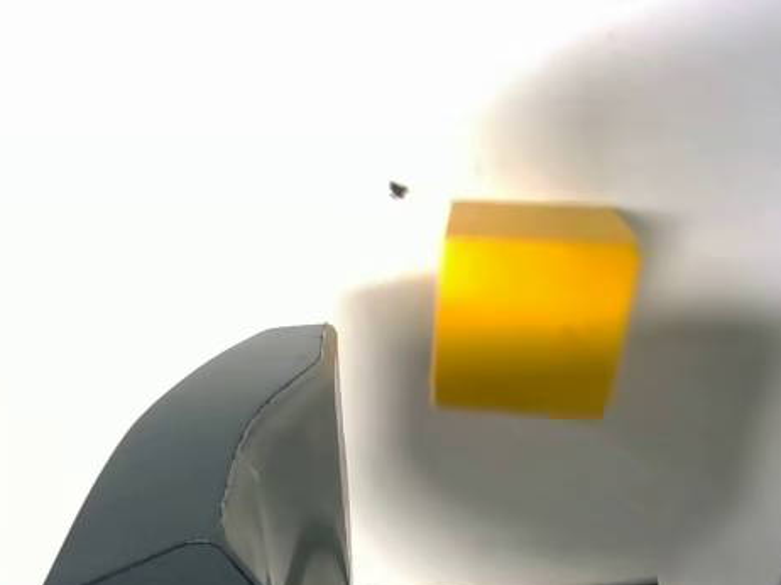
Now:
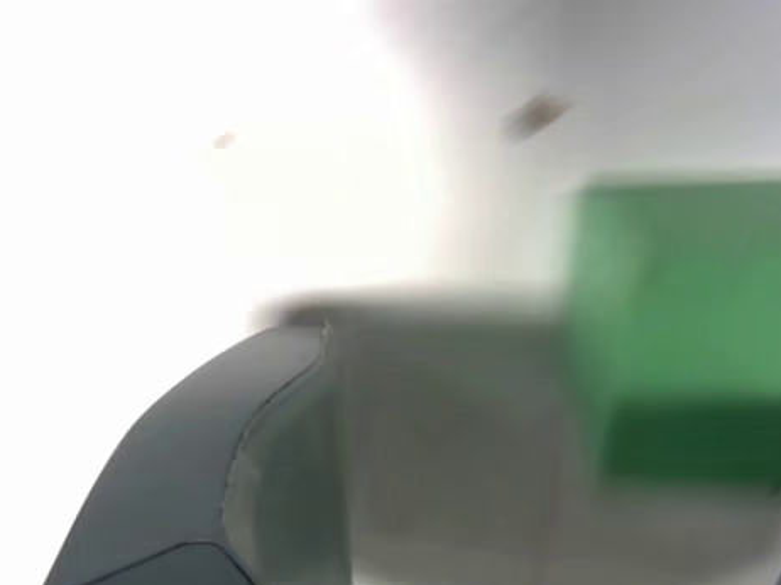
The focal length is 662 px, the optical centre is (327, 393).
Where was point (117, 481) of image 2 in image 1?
on the gripper
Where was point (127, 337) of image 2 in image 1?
out of view
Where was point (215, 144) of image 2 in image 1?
out of view
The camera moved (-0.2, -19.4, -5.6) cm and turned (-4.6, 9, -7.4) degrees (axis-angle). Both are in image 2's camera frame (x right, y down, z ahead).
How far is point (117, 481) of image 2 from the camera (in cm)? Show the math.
Same point in image 1: it moves with the camera, so can't triangulate
Depth by eye ~ 8.3 cm
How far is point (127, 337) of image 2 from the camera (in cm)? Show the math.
Same point in image 1: out of view, so can't triangulate
Depth by eye ~ 14.3 cm
